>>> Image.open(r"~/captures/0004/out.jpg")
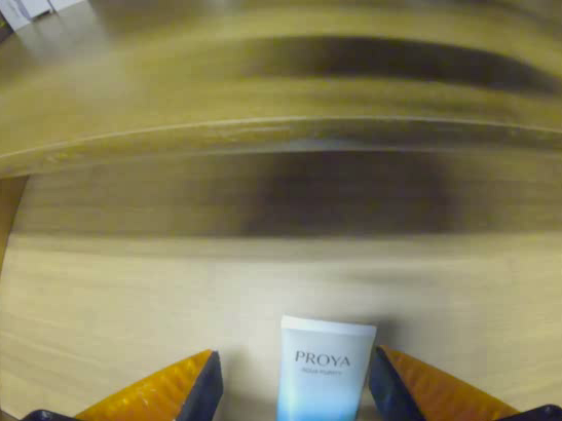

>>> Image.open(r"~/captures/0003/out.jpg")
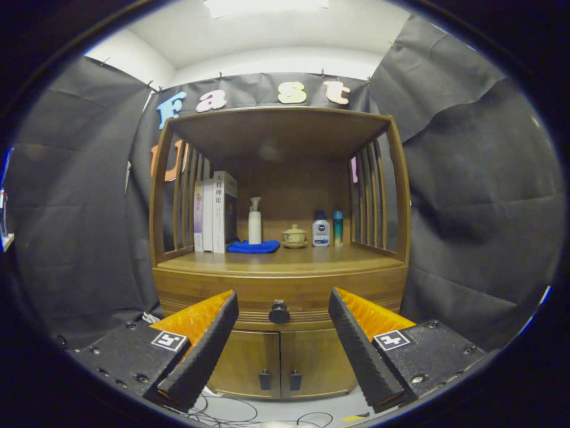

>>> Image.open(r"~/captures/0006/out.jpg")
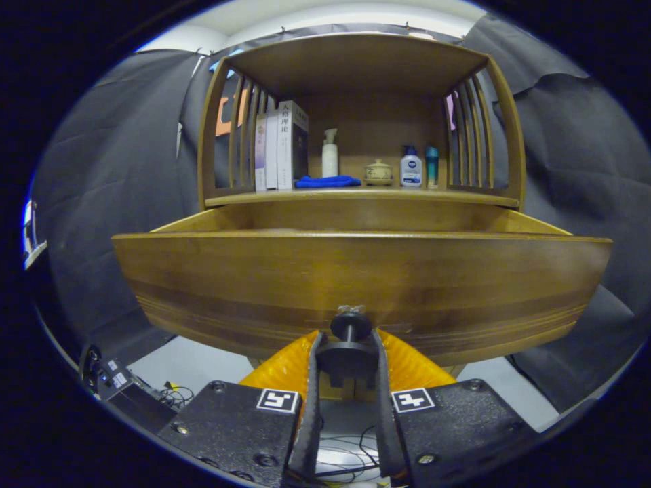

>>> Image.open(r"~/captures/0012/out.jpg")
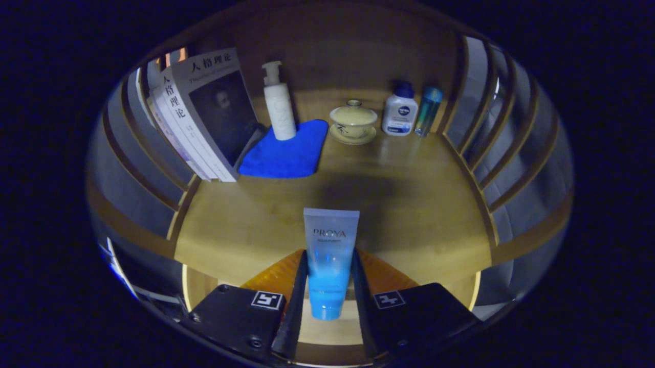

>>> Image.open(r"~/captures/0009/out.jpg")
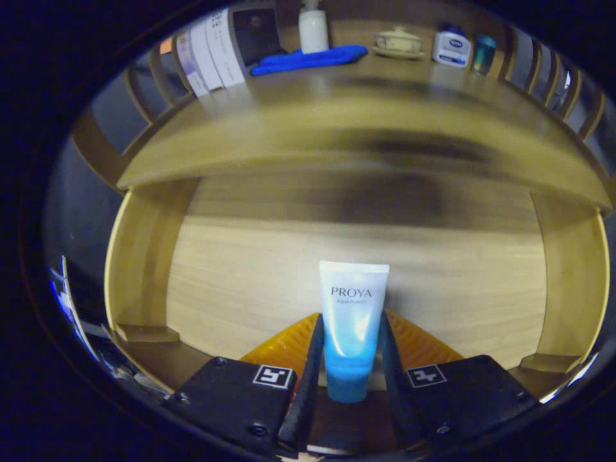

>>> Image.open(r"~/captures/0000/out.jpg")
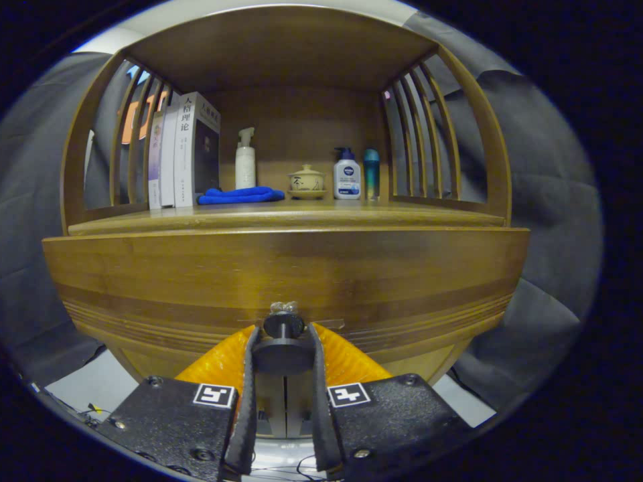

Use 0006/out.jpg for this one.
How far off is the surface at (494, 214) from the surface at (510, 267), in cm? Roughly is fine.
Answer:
Going straight from the surface at (510, 267) to the surface at (494, 214) covers 24 cm.
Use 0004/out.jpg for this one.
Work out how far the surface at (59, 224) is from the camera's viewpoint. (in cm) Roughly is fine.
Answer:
The distance between the lens and the surface at (59, 224) is 22 cm.
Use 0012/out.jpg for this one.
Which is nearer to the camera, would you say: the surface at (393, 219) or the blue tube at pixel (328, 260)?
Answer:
Of the surface at (393, 219) and the blue tube at pixel (328, 260), the camera is closer to the blue tube at pixel (328, 260).
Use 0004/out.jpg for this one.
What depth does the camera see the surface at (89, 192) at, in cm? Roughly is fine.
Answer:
Looking through the camera, the surface at (89, 192) is about 23 cm away.
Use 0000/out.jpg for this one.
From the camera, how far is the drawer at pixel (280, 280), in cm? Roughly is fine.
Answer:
Judging by eye, the drawer at pixel (280, 280) is 13 cm from the camera.
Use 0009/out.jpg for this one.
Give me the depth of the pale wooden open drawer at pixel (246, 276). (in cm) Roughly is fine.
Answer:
Along the camera's viewing axis, the pale wooden open drawer at pixel (246, 276) is 22 cm out.
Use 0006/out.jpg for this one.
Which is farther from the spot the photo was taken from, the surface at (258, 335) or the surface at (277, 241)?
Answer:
Between the surface at (258, 335) and the surface at (277, 241), the object deeper in the scene is the surface at (258, 335).
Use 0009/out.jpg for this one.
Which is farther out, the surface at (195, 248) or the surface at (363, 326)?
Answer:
Of the surface at (195, 248) and the surface at (363, 326), the more remote from the camera is the surface at (195, 248).
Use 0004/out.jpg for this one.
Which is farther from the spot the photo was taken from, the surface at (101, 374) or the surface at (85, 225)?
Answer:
Comparing the surface at (85, 225) and the surface at (101, 374), the more distant object is the surface at (85, 225).
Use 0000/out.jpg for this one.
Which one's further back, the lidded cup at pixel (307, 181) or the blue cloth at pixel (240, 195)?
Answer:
Checking the lidded cup at pixel (307, 181) against the blue cloth at pixel (240, 195), the farther from the camera turns out to be the lidded cup.
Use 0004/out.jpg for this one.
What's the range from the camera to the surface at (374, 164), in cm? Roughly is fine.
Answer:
Seen from the camera, the surface at (374, 164) lies at a depth of 22 cm.
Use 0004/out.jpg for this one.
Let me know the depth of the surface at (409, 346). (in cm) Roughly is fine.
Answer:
The depth of the surface at (409, 346) is 16 cm.
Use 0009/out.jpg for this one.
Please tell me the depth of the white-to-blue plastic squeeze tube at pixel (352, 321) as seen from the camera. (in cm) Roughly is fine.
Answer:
The distance from the camera to the white-to-blue plastic squeeze tube at pixel (352, 321) is 12 cm.
